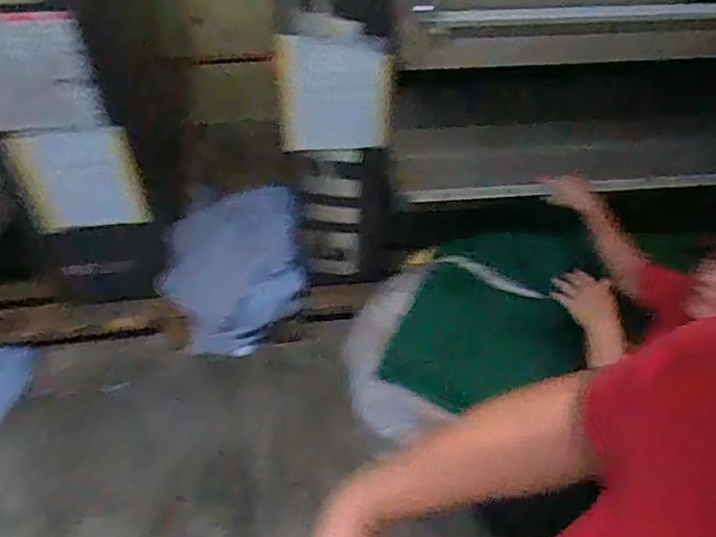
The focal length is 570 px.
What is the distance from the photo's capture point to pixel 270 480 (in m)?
1.556

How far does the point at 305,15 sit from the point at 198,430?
1111 millimetres

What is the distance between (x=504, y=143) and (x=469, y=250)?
1.069 ft

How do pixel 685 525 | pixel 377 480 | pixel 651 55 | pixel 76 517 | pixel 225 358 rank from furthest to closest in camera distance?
pixel 225 358 > pixel 76 517 > pixel 651 55 > pixel 377 480 > pixel 685 525

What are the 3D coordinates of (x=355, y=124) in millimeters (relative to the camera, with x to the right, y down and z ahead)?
(-7, -353, 1403)

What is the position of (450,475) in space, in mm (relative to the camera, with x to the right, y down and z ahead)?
(73, 162, 447)

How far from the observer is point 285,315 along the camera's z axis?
177.2 cm

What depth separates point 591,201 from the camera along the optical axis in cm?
146.7

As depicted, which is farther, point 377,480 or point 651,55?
point 651,55

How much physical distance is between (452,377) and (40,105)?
115.3cm

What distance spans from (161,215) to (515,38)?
1032 millimetres

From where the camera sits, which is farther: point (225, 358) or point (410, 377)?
point (225, 358)

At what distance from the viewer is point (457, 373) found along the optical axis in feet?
4.661

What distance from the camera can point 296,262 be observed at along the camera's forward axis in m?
1.727

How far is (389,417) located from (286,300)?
0.580 m

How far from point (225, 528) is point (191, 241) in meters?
0.787

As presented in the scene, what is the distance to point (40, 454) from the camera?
150.6 centimetres

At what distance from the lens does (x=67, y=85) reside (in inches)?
49.27

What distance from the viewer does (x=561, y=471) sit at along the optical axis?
433 mm

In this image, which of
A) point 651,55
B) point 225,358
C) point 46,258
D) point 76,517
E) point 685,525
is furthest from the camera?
point 225,358

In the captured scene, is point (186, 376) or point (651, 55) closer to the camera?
point (651, 55)

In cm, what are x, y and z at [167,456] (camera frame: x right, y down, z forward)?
(-51.3, 50.7, 153.6)

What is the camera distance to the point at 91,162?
1.407m
